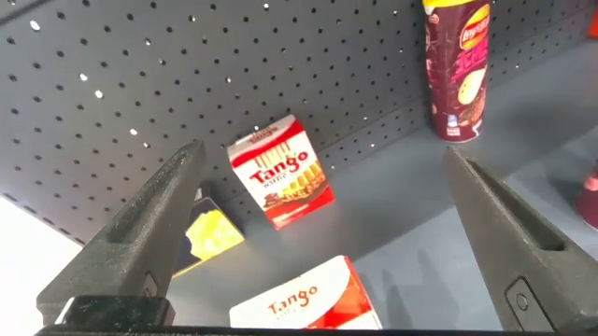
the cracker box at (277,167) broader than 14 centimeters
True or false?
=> False
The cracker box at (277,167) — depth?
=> 375 millimeters
